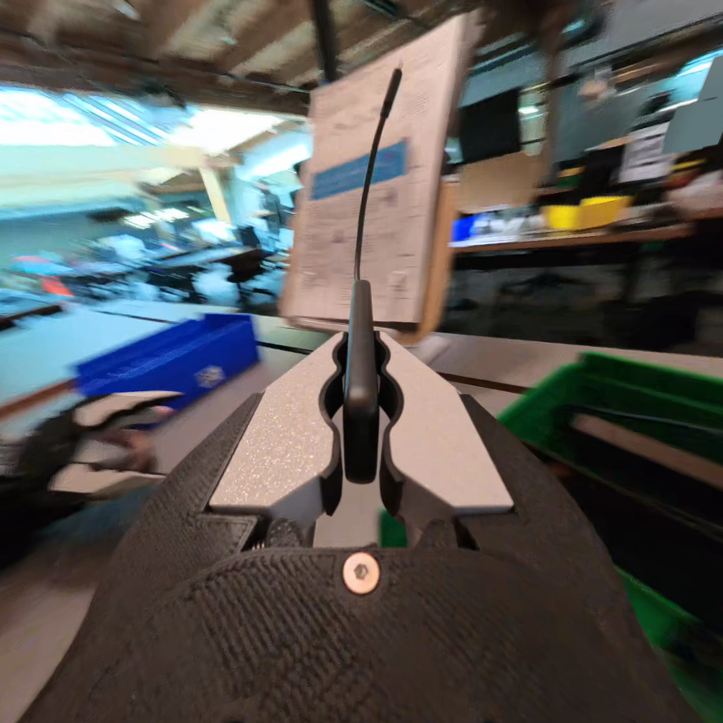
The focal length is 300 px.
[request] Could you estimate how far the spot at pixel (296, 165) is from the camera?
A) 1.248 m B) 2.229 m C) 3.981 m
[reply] B) 2.229 m
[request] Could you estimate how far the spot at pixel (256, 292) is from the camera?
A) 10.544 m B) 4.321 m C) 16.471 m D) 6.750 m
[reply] B) 4.321 m
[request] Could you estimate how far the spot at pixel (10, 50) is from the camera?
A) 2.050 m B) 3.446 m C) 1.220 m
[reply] B) 3.446 m
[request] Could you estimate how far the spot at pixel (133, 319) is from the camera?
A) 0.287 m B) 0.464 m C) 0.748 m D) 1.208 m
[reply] D) 1.208 m
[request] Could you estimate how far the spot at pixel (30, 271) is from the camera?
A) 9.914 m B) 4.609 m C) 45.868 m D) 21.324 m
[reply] B) 4.609 m
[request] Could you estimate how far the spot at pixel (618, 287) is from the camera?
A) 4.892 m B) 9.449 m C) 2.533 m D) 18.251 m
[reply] C) 2.533 m
